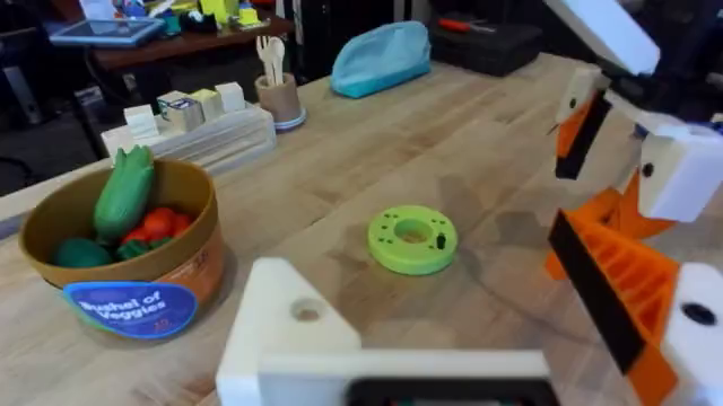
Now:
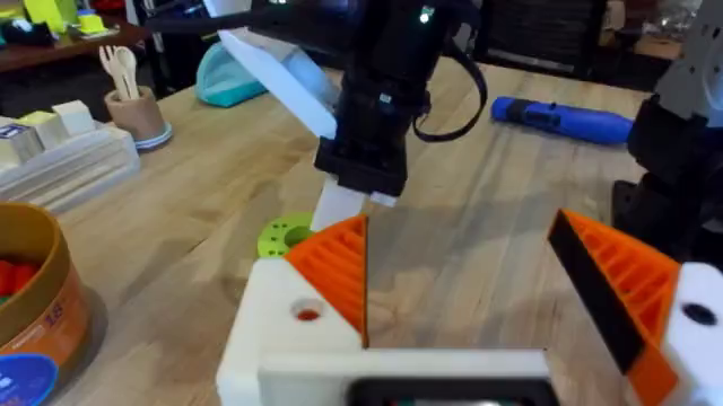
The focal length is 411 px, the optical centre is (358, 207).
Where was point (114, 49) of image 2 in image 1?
[268, 39]
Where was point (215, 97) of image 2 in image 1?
[346, 88]
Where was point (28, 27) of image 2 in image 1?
[200, 18]
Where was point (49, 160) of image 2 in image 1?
[207, 131]
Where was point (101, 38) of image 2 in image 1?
[254, 29]
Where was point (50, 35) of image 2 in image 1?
[215, 25]
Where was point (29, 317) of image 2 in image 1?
[184, 256]
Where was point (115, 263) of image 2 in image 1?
[248, 225]
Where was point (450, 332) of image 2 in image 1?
[554, 349]
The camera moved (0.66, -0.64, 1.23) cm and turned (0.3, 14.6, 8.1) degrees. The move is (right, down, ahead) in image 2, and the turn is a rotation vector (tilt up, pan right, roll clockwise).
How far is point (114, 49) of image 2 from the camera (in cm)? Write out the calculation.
In image 1: (268, 39)
Lens distortion: small
With the camera's turn undone = (268, 39) rotated by (-0.3, -14.6, -8.1) degrees = (123, 48)
Parallax in x = 123 - 114 = 9 px, too small to triangulate
Depth ~ 54.5 cm
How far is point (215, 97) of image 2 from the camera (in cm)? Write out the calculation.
In image 1: (346, 88)
Lens distortion: small
With the camera's turn undone = (346, 88) rotated by (-0.3, -14.6, -8.1) degrees = (221, 95)
Parallax in x = 221 - 215 = 6 px, too small to triangulate
Depth ~ 66.4 cm
